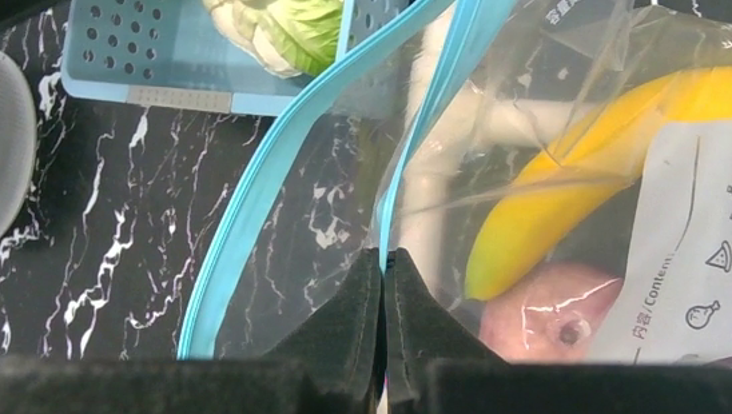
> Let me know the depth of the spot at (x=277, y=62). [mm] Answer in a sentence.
The camera is separated from the spot at (x=277, y=62) by 346 millimeters.
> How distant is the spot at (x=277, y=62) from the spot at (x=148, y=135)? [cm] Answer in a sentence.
The spot at (x=148, y=135) and the spot at (x=277, y=62) are 16.2 centimeters apart.
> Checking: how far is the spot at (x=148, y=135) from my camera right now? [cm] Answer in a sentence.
Measured from the camera, the spot at (x=148, y=135) is 45.6 centimeters away.
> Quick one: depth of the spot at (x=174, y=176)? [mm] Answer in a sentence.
In camera coordinates, the spot at (x=174, y=176) has a depth of 442 millimeters.
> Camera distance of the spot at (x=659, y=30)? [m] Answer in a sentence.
In this image, the depth of the spot at (x=659, y=30) is roughly 0.277 meters.
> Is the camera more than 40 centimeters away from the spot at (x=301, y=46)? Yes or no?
no
